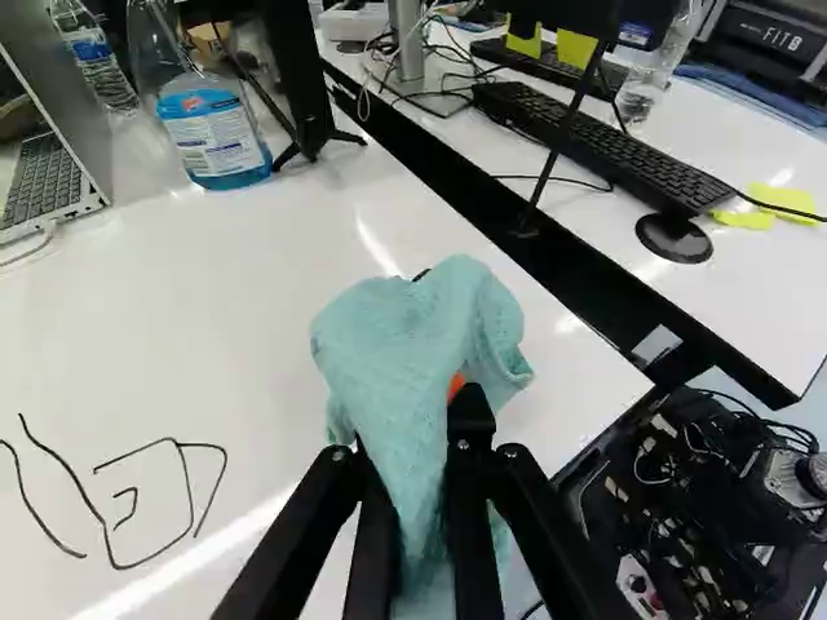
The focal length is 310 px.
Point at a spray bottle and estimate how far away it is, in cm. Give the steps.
Position in the image: (222, 136)
Edge pixels: (155, 114), (219, 76)
Span in pixels = √((219 − 155)² + (114 − 76)²) = 74 px
Real span ≈ 8.7 cm
Distance from the camera = focal length × real span ÷ span in pixels = 310 × 8.7 ÷ 74 = 36.4 cm
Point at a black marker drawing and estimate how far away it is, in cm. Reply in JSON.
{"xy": [189, 491], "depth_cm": 22.9}
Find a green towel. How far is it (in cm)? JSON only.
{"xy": [414, 341], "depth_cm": 14.4}
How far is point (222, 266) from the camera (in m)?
0.35
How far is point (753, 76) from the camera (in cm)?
234.5
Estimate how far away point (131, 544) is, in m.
0.21
